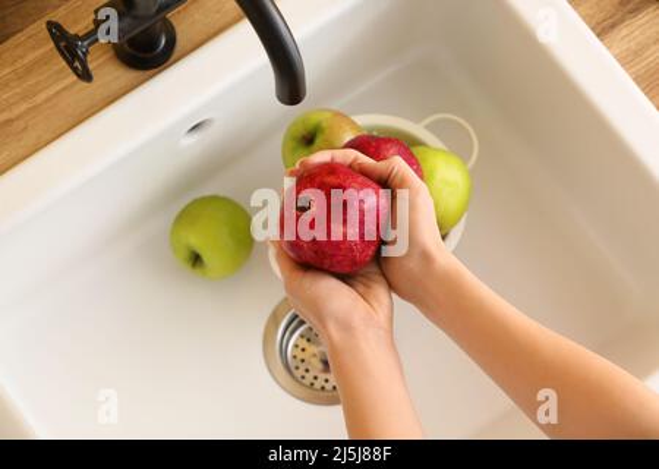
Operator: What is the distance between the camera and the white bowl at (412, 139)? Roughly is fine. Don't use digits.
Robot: one hundred twenty-three centimetres
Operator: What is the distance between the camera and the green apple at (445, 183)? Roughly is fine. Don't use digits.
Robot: one hundred nineteen centimetres
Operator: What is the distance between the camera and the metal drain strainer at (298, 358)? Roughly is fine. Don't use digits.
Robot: one hundred twenty-nine centimetres
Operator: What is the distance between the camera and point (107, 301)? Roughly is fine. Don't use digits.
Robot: one hundred twenty-seven centimetres
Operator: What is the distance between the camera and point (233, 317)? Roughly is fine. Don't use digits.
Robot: one hundred twenty-eight centimetres
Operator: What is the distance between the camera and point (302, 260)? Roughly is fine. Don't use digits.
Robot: one hundred nine centimetres
